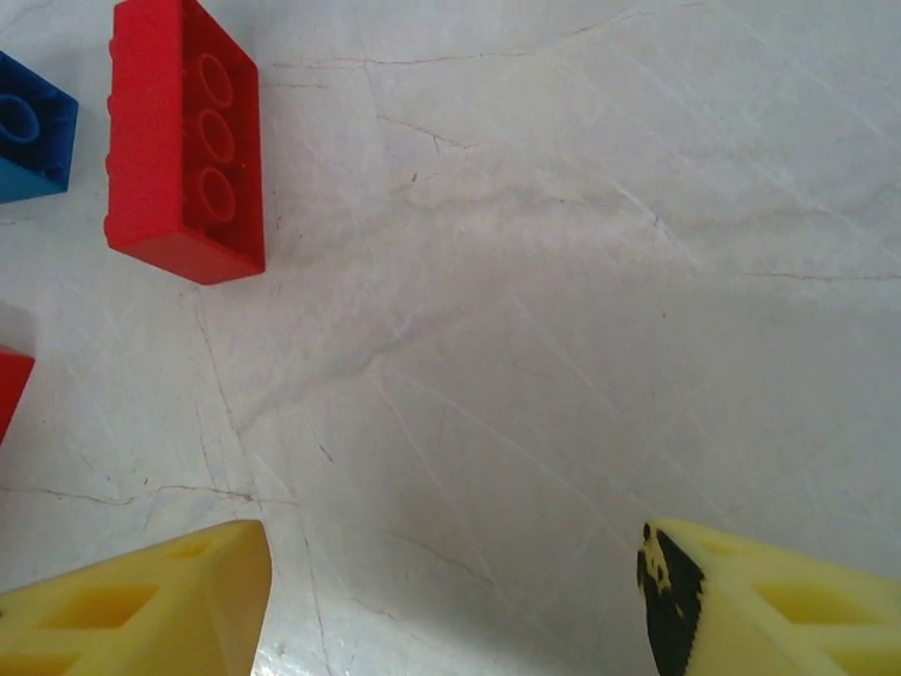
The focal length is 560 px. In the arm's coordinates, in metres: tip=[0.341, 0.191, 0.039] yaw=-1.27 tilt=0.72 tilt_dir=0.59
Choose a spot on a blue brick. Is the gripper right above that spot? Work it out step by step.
Blue brick: at (28, 127)
Spot straight below the gripper: (483, 531)
Offset right in the picture ≈ -0.130 m
Offset up in the picture ≈ 0.111 m
Picture right, in the arm's axes = (cos(yaw), sin(yaw)) = (cos(-1.27), sin(-1.27)) = (0.296, -0.955)
Picture up, in the arm's axes = (-sin(yaw), cos(yaw)) = (0.955, 0.296)
Move = offset right × picture right + offset up × picture up = -0.130 × (0.296, -0.955) + 0.111 × (0.955, 0.296) = (0.068, 0.157) m
Goal = tip + move = (0.341, 0.191) + (0.068, 0.157) = (0.409, 0.348) m
Length of the move = √(0.068² + 0.157²) = 0.171 m
Lined up (within 0.02 m)? 0.171 ≥ 0.02, so no
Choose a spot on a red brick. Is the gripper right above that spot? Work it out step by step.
Red brick: at (185, 138)
Spot straight below the gripper: (483, 531)
Offset right in the picture ≈ -0.063 m
Offset up in the picture ≈ 0.089 m
Picture right, in the arm's axes = (cos(yaw), sin(yaw)) = (cos(-1.27), sin(-1.27)) = (0.296, -0.955)
Picture up, in the arm's axes = (-sin(yaw), cos(yaw)) = (0.955, 0.296)
Move = offset right × picture right + offset up × picture up = -0.063 × (0.296, -0.955) + 0.089 × (0.955, 0.296) = (0.066, 0.087) m
Goal = tip + move = (0.341, 0.191) + (0.066, 0.087) = (0.407, 0.278) m
Length of the move = √(0.066² + 0.087²) = 0.109 m
Lined up (within 0.02 m)? 0.109 ≥ 0.02, so no
